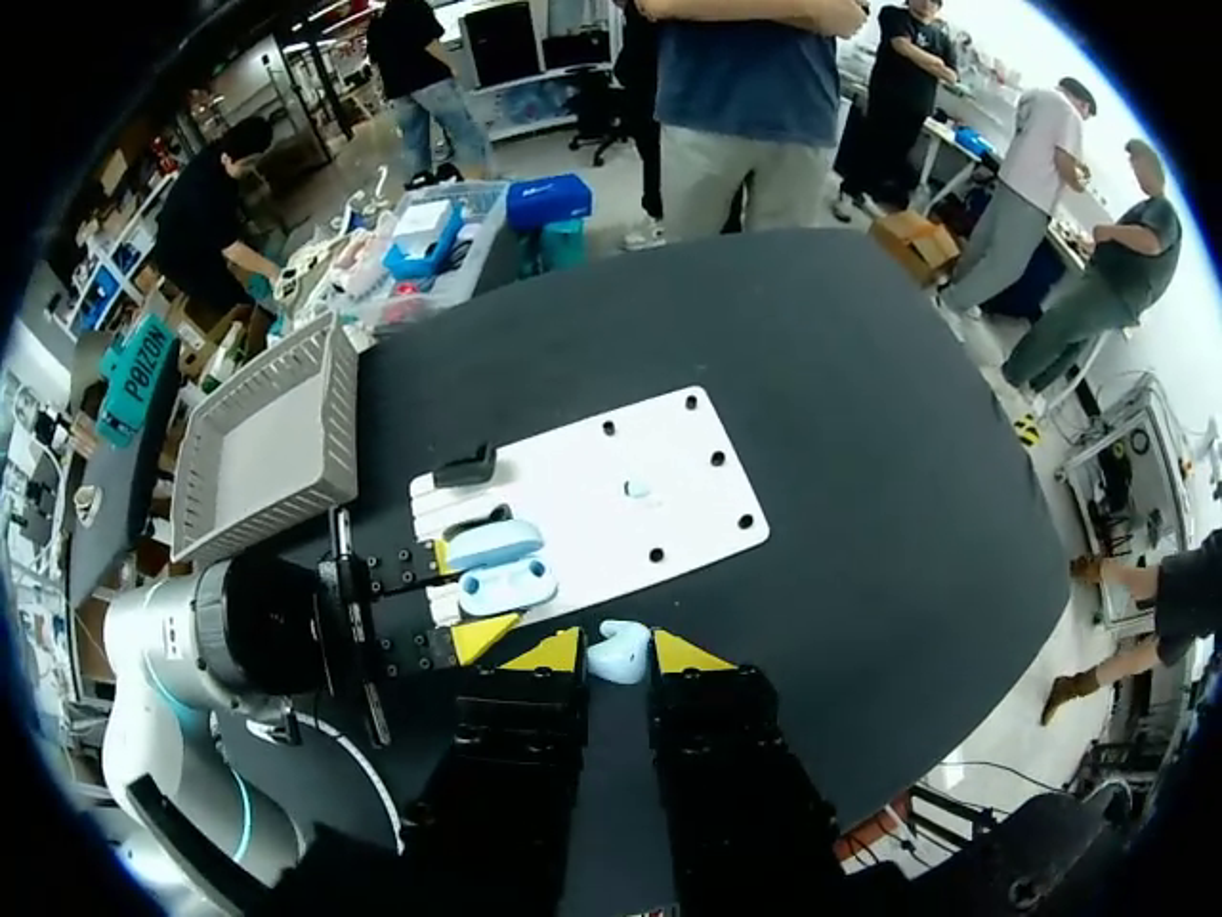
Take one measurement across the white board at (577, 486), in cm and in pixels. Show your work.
Actual size ≈ 15.8 cm
Edges: (557, 428), (615, 596)
Apparent size = √((615 − 557)² + (596 − 428)²) = 178 px
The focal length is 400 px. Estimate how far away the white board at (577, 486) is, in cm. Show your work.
Distance = focal length × actual size ÷ apparent size = 400 × 15.8 ÷ 178 = 35.5 cm
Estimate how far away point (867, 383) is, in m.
0.384
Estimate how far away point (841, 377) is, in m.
0.388
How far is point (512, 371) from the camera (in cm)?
40.5
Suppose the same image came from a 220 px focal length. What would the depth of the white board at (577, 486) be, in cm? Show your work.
Distance = focal length × actual size ÷ apparent size = 220 × 15.8 ÷ 178 = 19.5 cm
